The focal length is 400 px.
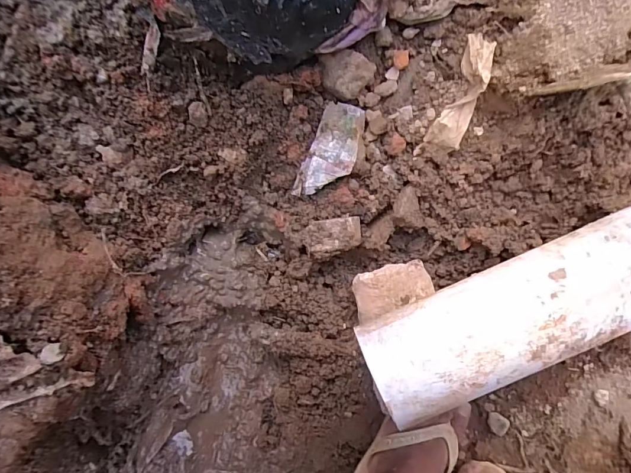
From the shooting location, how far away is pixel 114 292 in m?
0.43

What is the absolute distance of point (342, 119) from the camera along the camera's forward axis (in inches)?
18.37

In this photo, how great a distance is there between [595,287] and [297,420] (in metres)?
0.42

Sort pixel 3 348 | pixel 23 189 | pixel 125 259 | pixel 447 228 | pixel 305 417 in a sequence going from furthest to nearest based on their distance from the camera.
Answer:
pixel 305 417 > pixel 447 228 > pixel 125 259 > pixel 23 189 > pixel 3 348

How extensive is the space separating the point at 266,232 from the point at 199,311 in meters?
0.14

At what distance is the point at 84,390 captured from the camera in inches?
16.75

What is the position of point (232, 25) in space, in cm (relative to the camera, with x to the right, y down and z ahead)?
(-7.1, -18.2, 34.5)

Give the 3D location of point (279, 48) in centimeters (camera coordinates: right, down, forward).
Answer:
(-3.4, -17.9, 37.7)

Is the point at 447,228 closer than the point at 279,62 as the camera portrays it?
No

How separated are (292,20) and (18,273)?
322 millimetres

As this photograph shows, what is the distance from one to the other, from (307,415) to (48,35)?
0.54m

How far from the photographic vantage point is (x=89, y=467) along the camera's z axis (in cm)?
48.0

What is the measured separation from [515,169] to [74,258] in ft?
1.62

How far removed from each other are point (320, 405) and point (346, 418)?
0.05 meters

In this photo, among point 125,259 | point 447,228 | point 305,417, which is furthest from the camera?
point 305,417

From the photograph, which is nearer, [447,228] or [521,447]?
[447,228]

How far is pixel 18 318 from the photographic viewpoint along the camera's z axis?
35.3 cm

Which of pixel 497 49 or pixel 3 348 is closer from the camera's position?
pixel 3 348

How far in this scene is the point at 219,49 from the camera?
369mm

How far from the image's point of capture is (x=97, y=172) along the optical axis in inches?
16.88

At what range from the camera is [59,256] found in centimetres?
38.7

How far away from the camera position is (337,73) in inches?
17.32

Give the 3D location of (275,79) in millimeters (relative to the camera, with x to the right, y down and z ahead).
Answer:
(-41, -167, 424)
